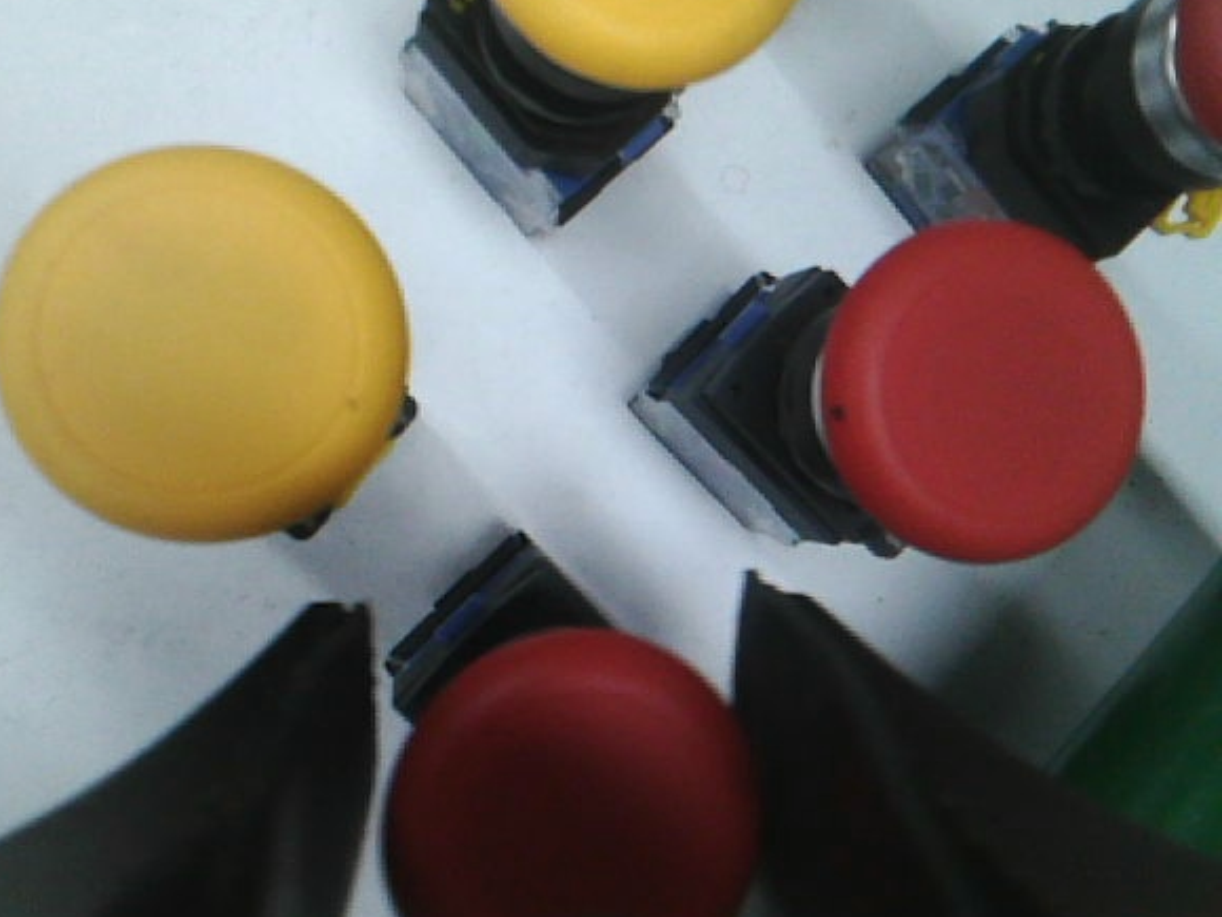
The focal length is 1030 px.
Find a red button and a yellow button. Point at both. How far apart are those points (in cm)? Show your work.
Red button: pixel (980, 388), depth ~ 11.4 cm
Yellow button: pixel (203, 325), depth ~ 9.8 cm
Difference across the image ~ 8.0 cm
Depth difference = 11.4 - 9.8 = 1.6 cm
Total distance = sqrt(difference across the image**2 + depth difference**2) = sqrt(8.0**2 + 1.6**2) = 8.2 cm
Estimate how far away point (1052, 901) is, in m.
0.06
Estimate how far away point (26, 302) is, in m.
0.10
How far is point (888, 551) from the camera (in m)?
0.15
